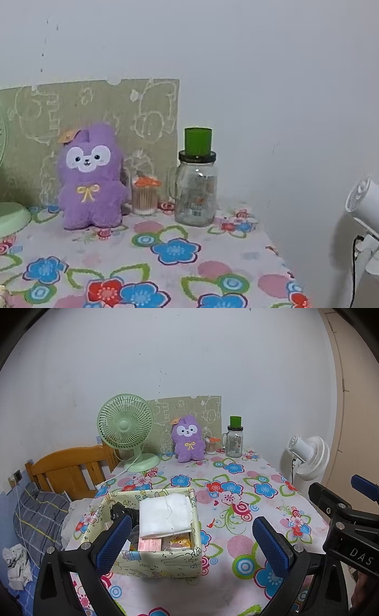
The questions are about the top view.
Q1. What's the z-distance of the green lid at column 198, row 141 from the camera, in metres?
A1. 0.629 m

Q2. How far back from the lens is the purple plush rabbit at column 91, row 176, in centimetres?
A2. 63.5 cm

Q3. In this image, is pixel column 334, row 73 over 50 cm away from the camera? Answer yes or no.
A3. Yes

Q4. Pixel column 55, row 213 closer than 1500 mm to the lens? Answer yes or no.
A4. Yes

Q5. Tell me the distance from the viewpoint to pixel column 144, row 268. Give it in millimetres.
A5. 493 mm

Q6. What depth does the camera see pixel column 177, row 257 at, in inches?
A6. 20.8 in

